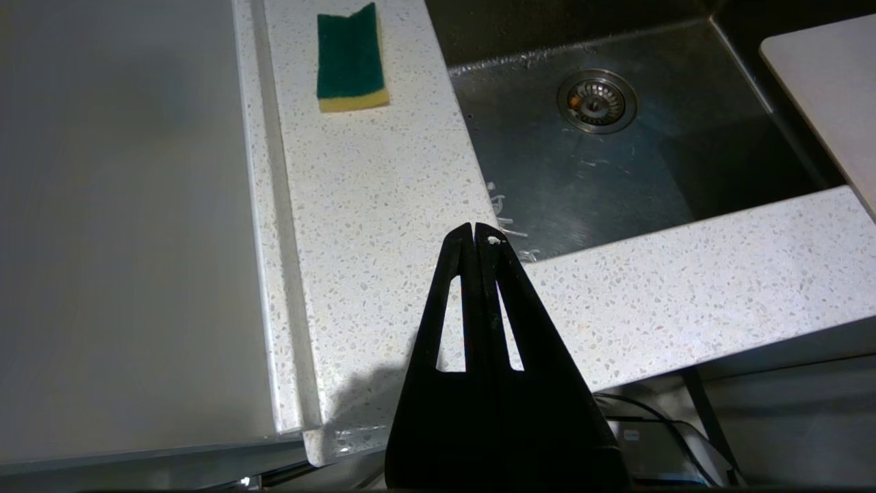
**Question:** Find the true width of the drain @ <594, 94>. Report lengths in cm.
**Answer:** about 11.7 cm

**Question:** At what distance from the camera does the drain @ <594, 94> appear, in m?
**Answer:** about 0.675 m

